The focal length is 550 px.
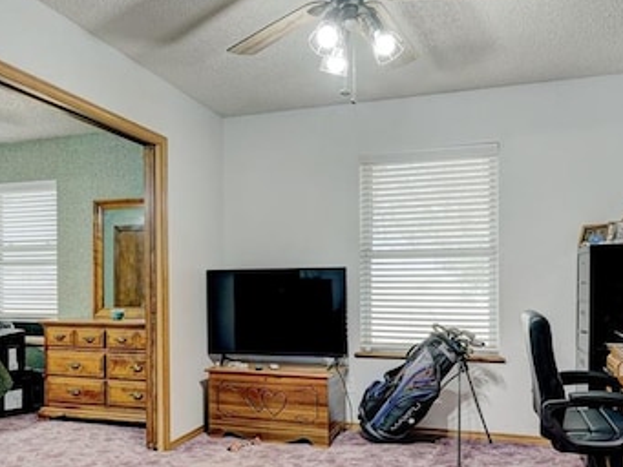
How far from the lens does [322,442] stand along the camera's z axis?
377cm

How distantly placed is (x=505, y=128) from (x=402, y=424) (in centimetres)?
222

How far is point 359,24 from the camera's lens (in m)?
2.43

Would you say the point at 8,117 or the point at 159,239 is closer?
the point at 159,239

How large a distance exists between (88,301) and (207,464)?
2390mm

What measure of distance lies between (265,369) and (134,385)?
1.18 meters

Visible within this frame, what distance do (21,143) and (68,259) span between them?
125 centimetres

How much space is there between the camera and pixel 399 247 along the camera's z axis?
14.0 ft

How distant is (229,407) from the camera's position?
405 cm

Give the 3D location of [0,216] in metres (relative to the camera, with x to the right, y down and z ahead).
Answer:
(-3.09, -0.15, 5.59)

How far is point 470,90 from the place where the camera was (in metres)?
4.15

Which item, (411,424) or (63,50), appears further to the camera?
(411,424)

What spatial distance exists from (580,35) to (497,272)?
1.59 metres

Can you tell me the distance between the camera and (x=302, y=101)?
4.39 m

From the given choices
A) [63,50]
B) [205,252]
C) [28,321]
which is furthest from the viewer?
[28,321]

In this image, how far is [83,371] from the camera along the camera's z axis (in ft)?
14.9

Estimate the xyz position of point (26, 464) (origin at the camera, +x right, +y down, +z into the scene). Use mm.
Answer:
(-1821, 1481, 3422)

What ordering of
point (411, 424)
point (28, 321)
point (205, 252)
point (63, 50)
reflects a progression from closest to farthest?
point (63, 50)
point (411, 424)
point (205, 252)
point (28, 321)

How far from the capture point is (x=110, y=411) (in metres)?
4.44

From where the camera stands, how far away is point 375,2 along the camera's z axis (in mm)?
2397

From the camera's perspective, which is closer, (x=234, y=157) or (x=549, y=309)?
(x=549, y=309)

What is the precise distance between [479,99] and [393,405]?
229cm

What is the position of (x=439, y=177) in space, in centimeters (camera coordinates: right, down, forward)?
(96, -40, 422)
